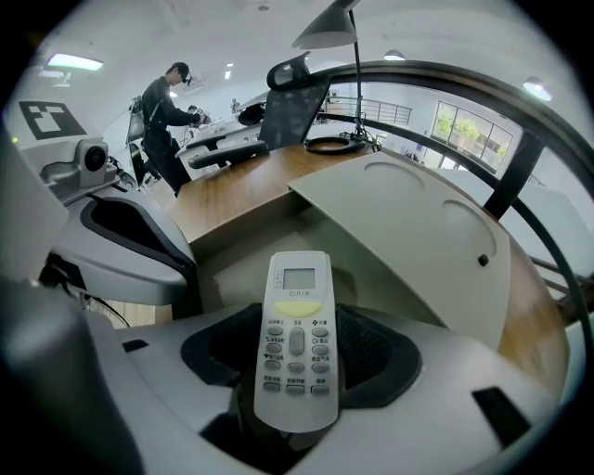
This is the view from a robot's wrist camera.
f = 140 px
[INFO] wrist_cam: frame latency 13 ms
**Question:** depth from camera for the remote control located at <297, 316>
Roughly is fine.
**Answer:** 85 millimetres

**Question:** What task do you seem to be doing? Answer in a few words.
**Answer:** Handling a remote control

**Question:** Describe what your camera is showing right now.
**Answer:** A wide-angle view shows a pale remote control with a small screen in front of an open compartment in a wooden surface, with a person in dark clothing standing in a bright room behind.

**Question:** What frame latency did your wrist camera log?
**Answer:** The logged frame latency was 13 ms.

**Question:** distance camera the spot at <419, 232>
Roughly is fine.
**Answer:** 92 millimetres

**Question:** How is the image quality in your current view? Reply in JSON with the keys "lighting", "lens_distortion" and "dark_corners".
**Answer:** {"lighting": "bright", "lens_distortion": "strong fisheye", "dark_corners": true}

